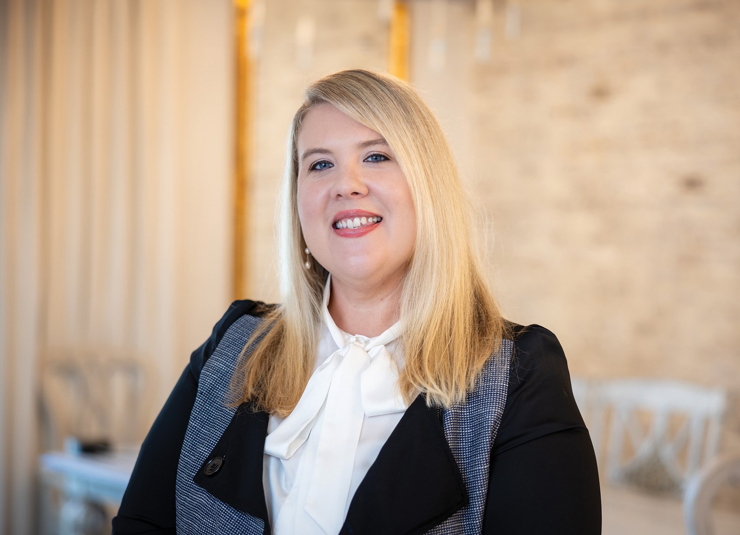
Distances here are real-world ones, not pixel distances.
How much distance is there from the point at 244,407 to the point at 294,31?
348 centimetres

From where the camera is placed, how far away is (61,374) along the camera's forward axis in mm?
3230

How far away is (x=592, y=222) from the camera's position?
12.8 feet

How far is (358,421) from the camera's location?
128cm

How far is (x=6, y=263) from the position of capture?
118 inches

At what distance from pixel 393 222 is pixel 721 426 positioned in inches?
118

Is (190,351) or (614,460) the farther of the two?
(190,351)

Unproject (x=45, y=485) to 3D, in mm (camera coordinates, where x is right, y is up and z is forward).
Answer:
(-1541, -1033, 3131)

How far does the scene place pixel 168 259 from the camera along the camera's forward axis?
3787mm

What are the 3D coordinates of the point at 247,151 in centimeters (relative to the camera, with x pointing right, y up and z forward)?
(-79, 75, 425)

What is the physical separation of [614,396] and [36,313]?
8.94ft

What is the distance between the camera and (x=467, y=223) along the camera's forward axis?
4.57ft

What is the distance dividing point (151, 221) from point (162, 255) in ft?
0.66

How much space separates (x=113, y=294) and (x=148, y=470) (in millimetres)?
2396

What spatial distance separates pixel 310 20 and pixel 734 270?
2987 mm

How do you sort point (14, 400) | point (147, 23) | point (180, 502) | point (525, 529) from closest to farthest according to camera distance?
point (525, 529) → point (180, 502) → point (14, 400) → point (147, 23)

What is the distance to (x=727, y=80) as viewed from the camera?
11.7 ft

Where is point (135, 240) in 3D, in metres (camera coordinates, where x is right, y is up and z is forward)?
(-1.32, 0.15, 3.72)

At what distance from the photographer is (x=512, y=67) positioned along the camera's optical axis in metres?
4.20

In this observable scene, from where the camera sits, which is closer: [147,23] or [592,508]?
[592,508]

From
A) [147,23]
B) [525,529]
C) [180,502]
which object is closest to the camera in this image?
[525,529]

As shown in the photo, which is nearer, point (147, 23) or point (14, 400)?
point (14, 400)

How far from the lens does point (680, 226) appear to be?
368cm
